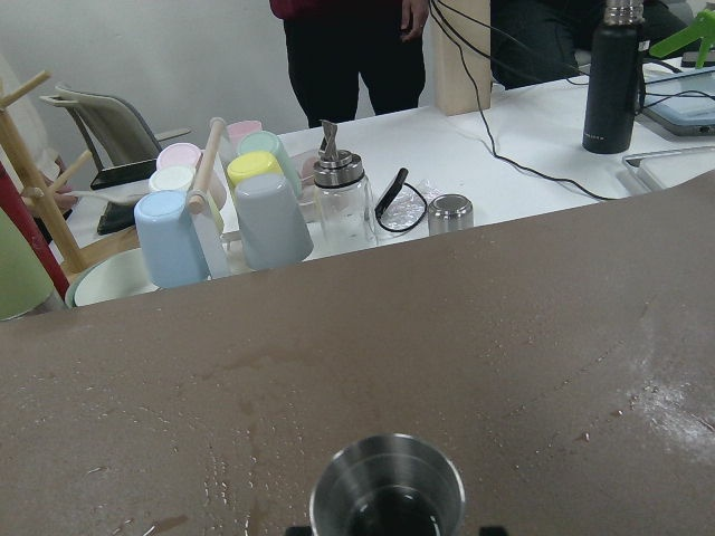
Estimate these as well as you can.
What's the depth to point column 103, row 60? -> 203 cm
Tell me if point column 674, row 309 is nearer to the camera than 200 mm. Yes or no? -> No
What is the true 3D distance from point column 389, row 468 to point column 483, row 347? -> 20 cm
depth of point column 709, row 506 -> 25 cm
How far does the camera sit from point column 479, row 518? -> 27 cm
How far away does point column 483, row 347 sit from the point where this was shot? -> 37 cm
